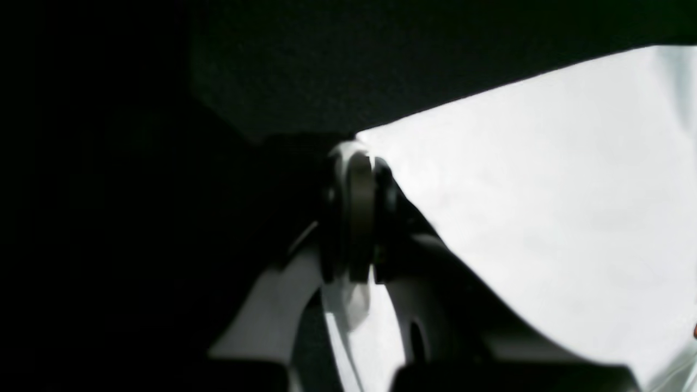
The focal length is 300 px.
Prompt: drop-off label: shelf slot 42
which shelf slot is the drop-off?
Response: slot 42

Prompt: Is distance camera to the spot at pixel column 602, row 40 smaller than 25cm? Return a boolean.
Response: true

Prompt: camera to the spot at pixel column 421, row 138 distance pls
(in cm)
Response: 13.4

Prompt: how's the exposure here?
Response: High contrast, blown-out whites, very dark shadows

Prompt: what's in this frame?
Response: A close-up of bright white, fabric-like material against a very dark background, with dark gripper-like shapes in front of it at the bottom.

